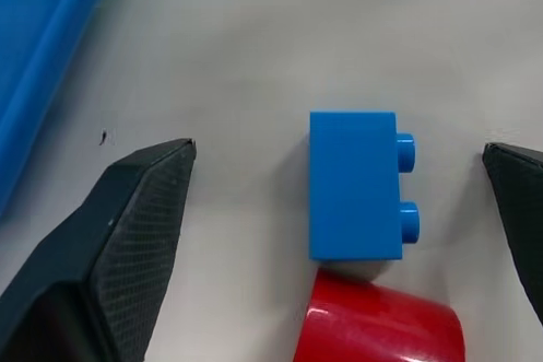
Q: What would you say the width of the blue block at (350, 186) is? (Unit: centimeters)
A: 1.8 cm
Q: What's your best estimate of how long the blue block at (350, 186) is?
A) 3.0 cm B) 4.5 cm
A: A) 3.0 cm
Q: how far is the blue block at (350, 186) from the red block at (381, 342) in real life
(Unit: centimeters)
A: 3.0 cm
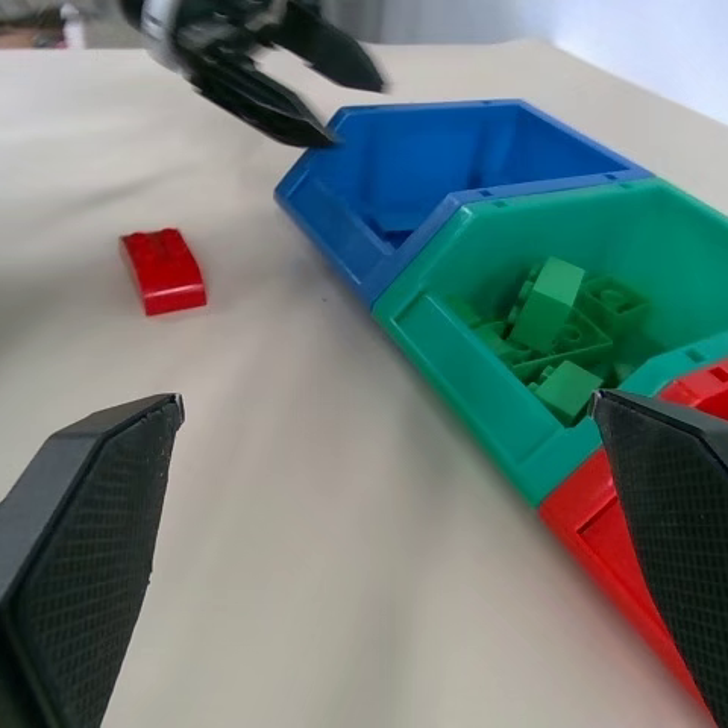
Q: What would you say the width of the red block is?
A) 3.2 cm B) 5.0 cm
A: A) 3.2 cm
Q: how far is the red block from the tan table in real life
A) 14.2 cm B) 24.9 cm
A: A) 14.2 cm
